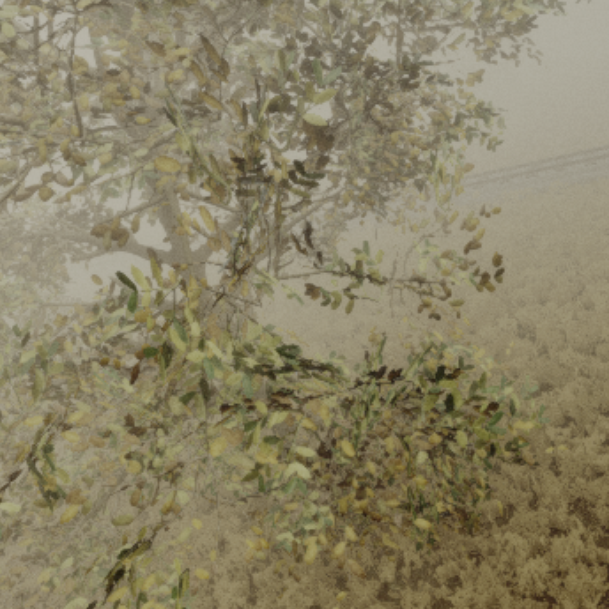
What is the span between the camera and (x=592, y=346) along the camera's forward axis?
41.6ft

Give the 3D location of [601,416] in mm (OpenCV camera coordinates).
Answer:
(5535, 2076, 10238)

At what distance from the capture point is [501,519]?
949 centimetres

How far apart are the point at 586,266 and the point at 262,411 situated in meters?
14.5

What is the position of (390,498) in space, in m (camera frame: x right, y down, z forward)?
(1.08, 2.38, 7.04)

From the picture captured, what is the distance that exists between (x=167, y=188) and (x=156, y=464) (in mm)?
3226

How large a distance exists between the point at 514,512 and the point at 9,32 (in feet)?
29.1

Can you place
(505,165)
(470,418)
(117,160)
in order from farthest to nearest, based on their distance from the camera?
1. (505,165)
2. (117,160)
3. (470,418)

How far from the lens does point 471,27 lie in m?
5.92

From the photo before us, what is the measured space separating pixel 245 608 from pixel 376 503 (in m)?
3.85

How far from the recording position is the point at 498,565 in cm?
825

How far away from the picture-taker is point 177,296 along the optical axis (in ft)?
88.0

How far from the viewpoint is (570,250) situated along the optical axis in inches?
666

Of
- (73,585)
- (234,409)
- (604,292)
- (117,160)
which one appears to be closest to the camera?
(234,409)

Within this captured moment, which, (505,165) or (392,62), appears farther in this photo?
(505,165)

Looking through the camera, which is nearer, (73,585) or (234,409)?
(234,409)

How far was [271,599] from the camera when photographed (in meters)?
9.22

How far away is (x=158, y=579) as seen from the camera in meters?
3.68

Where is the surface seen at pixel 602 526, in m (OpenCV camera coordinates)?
(4.67, 3.45, 8.66)

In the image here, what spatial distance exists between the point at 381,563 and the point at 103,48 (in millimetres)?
8567

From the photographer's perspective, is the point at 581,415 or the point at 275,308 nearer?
the point at 581,415

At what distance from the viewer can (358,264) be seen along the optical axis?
4667 mm
